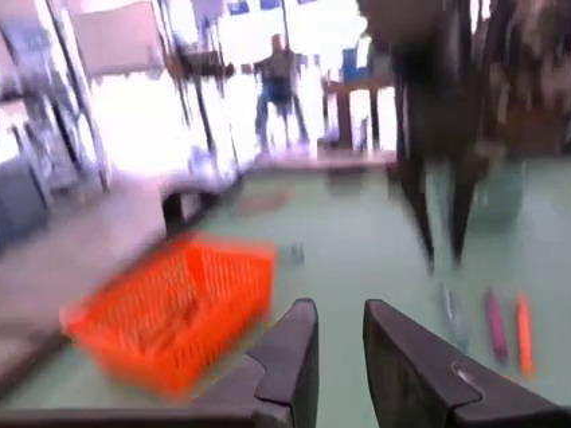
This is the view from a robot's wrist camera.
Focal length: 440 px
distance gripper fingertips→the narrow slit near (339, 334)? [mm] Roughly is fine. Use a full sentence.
Distance from the claw tips to the narrow slit near (339, 334) is estimated at 293 millimetres.
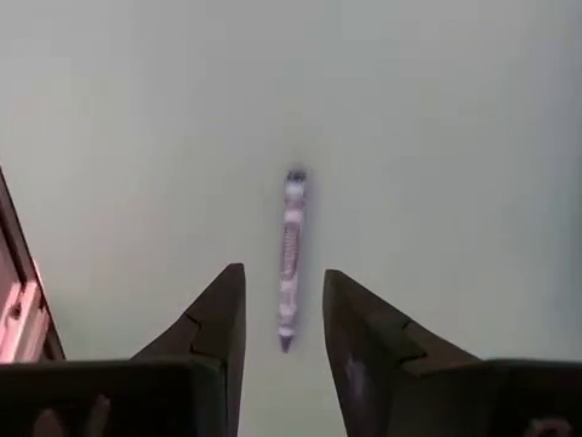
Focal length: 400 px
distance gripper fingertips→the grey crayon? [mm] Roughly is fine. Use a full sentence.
Distance from the claw tips to the grey crayon is estimated at 81 millimetres.
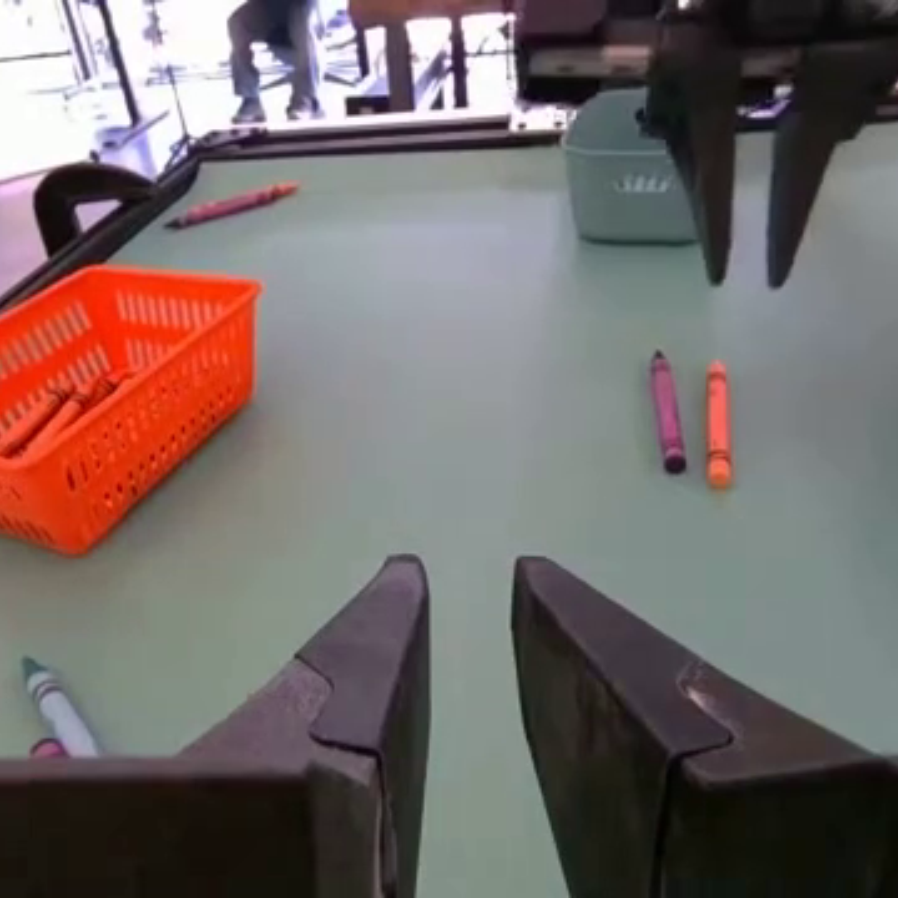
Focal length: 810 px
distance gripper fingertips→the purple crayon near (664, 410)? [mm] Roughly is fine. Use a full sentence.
Distance from the claw tips to the purple crayon near (664, 410) is estimated at 284 millimetres.
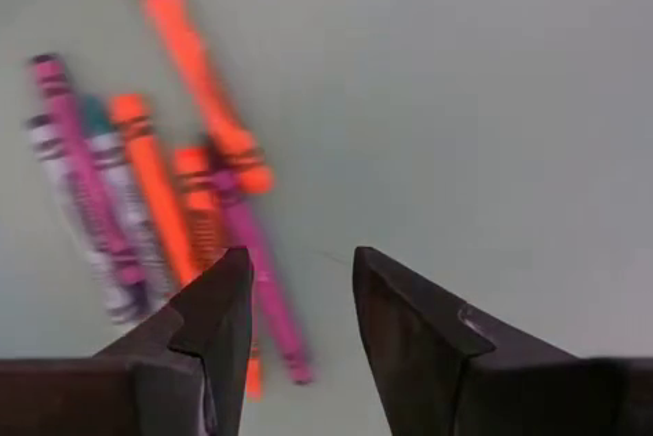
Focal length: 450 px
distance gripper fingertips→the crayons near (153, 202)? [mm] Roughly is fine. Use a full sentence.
Distance from the claw tips to the crayons near (153, 202) is estimated at 50 millimetres.
